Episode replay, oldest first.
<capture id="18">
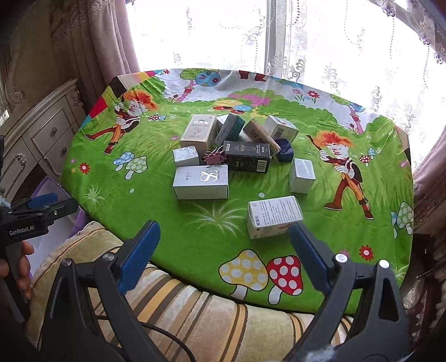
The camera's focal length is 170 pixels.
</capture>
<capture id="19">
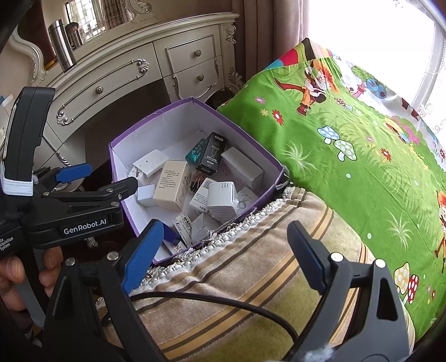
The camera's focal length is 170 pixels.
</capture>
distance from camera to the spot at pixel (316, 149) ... 281 millimeters.
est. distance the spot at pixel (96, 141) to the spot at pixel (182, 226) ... 994 millimeters.
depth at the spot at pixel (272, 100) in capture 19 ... 327 millimeters.
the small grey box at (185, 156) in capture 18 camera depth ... 279 millimeters.
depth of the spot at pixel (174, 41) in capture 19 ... 433 millimeters.
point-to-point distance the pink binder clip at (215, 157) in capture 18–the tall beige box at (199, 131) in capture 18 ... 73 millimeters.
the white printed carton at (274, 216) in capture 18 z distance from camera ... 206 millimeters.
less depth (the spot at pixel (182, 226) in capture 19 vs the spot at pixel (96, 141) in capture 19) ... The spot at pixel (182, 226) in capture 19.
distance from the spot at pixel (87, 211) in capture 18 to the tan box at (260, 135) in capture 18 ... 377 millimeters.
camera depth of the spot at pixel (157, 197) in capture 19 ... 317 millimeters.
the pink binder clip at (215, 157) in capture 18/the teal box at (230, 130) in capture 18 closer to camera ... The pink binder clip.
